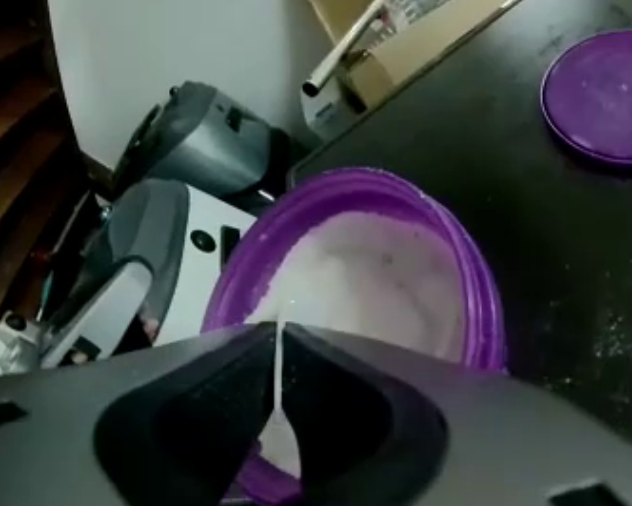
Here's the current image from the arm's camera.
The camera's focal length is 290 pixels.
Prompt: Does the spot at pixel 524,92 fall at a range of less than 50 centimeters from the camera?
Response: Yep

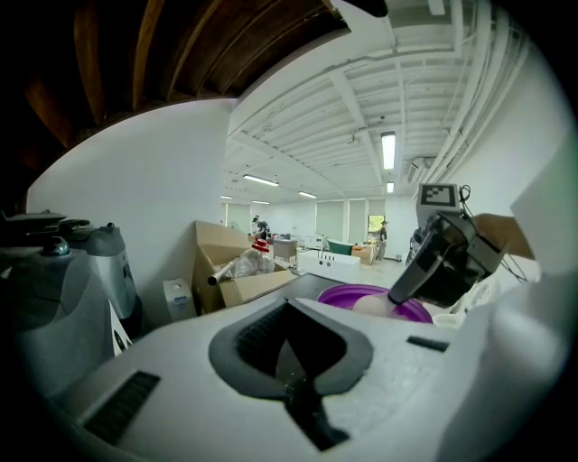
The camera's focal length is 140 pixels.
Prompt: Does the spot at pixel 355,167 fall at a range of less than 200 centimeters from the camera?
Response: Nope

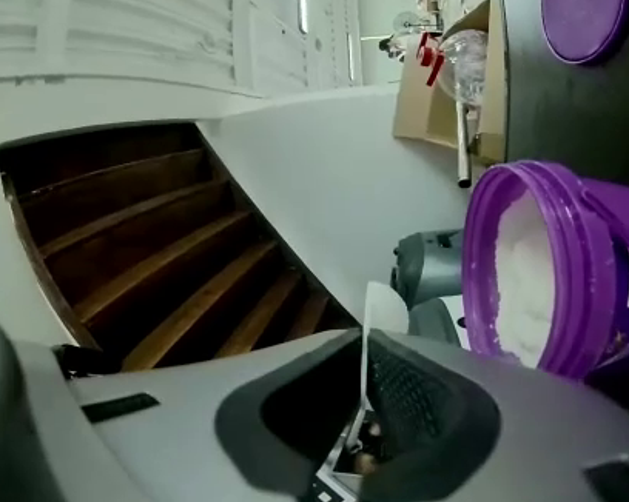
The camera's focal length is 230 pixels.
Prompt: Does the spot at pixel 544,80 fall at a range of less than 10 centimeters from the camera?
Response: Nope

